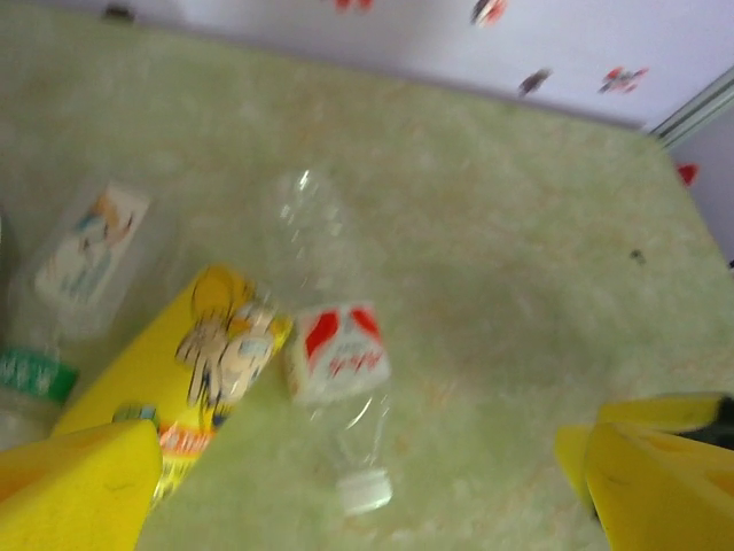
Q1. quick check: the point at <438, 117> or the point at <379, 295> closer to cam?
A1. the point at <379, 295>

Q2. If I'm looking through this camera, how far away is the point at <327, 355> (centimeters)?
A2. 27.2 cm

Q3. depth of the point at <124, 355>
Give it in centimeters.
A3. 23.5 cm

Q4. Tell me how far into the scene the point at <106, 33> sits, measured from the camera. Give it in centimeters.
A4. 39.0 cm

Q5. So how far away from us is the point at <537, 130> in this picture (centimeters)?
A5. 58.5 cm

Q6. Distance from camera to the point at <284, 269>: does it exceed 30 cm? Reply YES or NO.
A6. YES

